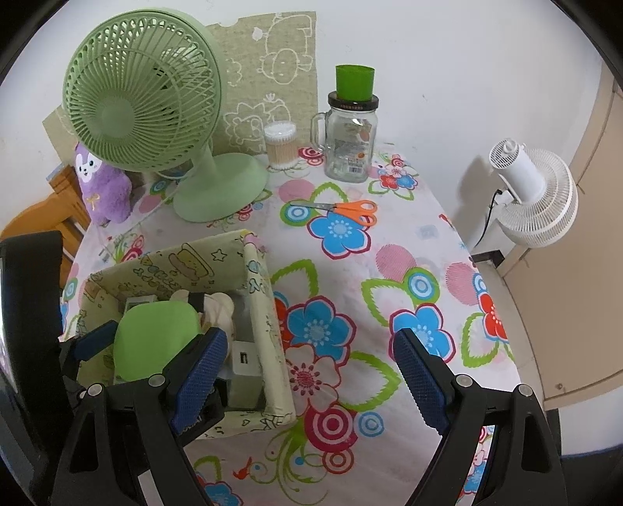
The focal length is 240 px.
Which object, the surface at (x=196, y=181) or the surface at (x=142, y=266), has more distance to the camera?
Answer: The surface at (x=196, y=181).
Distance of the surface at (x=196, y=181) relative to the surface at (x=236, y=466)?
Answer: Roughly 0.400 meters.
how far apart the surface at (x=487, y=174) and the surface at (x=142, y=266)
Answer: Roughly 0.868 meters.
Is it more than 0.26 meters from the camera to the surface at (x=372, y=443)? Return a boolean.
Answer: False
